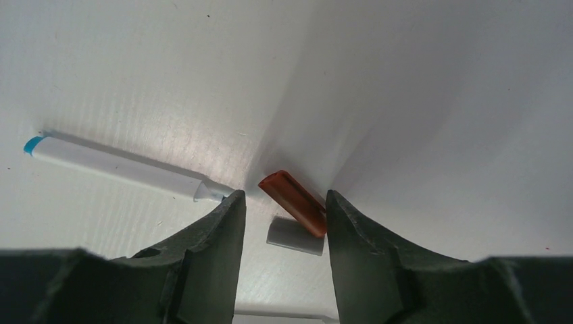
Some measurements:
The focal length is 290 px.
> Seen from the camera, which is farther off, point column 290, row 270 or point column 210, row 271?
Point column 290, row 270
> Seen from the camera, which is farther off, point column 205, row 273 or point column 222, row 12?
Point column 222, row 12
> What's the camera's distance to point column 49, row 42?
Roughly 14 cm
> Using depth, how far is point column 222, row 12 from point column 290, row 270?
Roughly 14 cm
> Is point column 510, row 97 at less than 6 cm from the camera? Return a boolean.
False
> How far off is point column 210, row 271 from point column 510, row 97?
Roughly 14 cm
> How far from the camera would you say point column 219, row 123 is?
Roughly 14 cm
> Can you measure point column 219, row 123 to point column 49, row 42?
Roughly 9 cm
